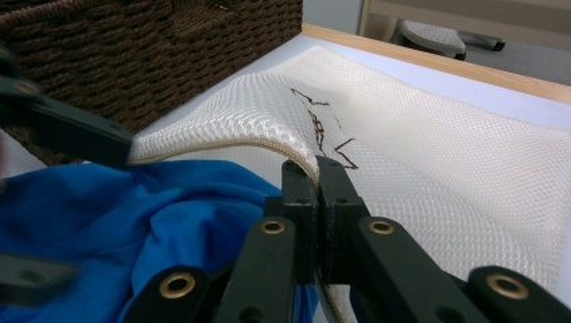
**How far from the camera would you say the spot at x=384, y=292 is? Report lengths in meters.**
0.056

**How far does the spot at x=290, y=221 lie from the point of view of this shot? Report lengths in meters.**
0.072

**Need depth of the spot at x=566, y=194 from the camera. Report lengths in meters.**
0.219

